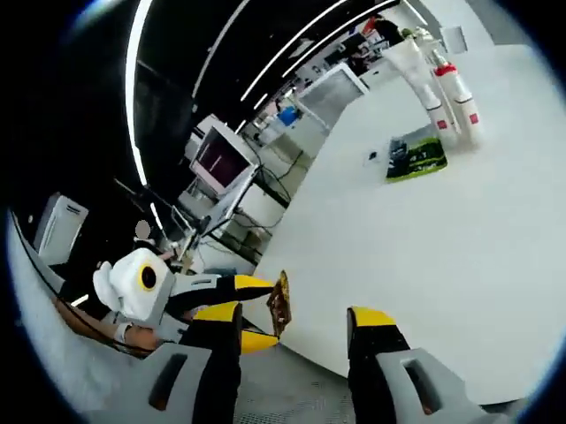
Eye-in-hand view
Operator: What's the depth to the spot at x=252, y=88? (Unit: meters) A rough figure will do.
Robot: 4.17m
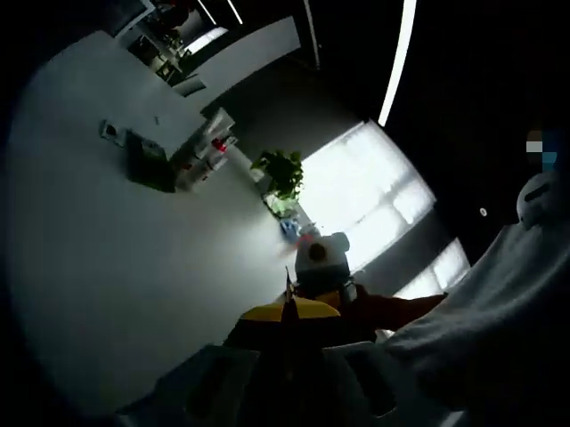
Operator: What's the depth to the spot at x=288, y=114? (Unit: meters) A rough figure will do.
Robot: 2.80m
